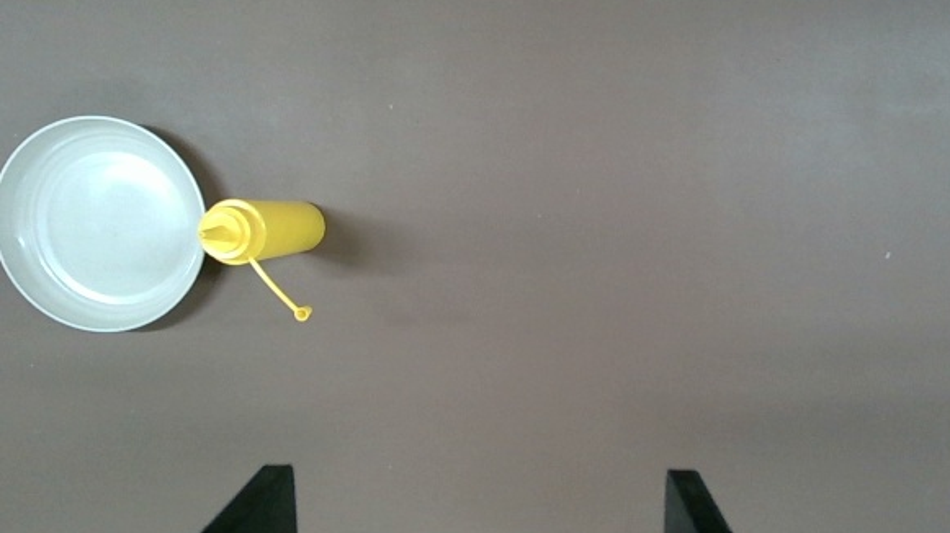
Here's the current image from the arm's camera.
Calculate the end-effector-frame translation, excluding approach, that aligns the gripper with the yellow squeeze bottle near x=241, y=232. Answer: 18.9 centimeters left and 4.1 centimeters up should do it.
The yellow squeeze bottle near x=241, y=232 — how far ahead of the fingertips along the approach axis? Answer: Looks like 29.2 centimeters.
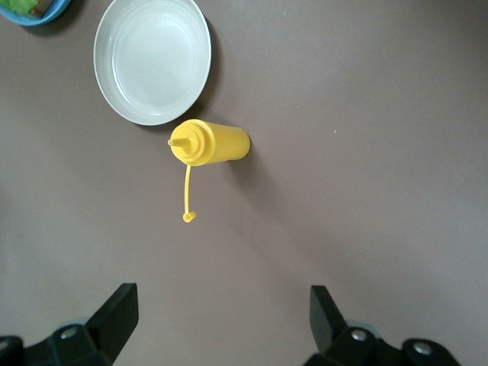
Calculate the end-effector-frame translation, excluding approach, that aligns the gripper with the yellow squeeze bottle near x=199, y=142. Answer: 3.2 centimeters left and 8.5 centimeters up should do it.
The yellow squeeze bottle near x=199, y=142 — how far ahead of the fingertips along the approach axis? Answer: Looks like 12.9 centimeters.
